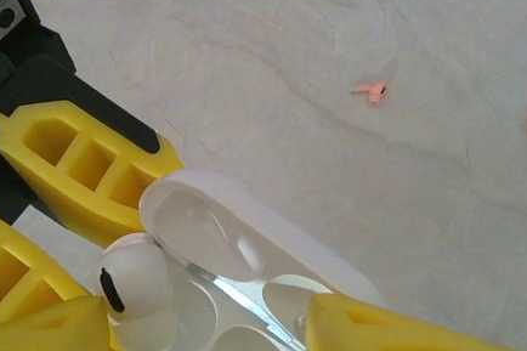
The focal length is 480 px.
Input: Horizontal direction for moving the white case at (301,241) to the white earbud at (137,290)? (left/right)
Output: left
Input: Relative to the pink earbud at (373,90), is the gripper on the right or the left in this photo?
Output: left
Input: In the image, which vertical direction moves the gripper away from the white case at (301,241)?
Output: down
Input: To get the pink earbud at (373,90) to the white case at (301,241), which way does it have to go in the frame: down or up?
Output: down
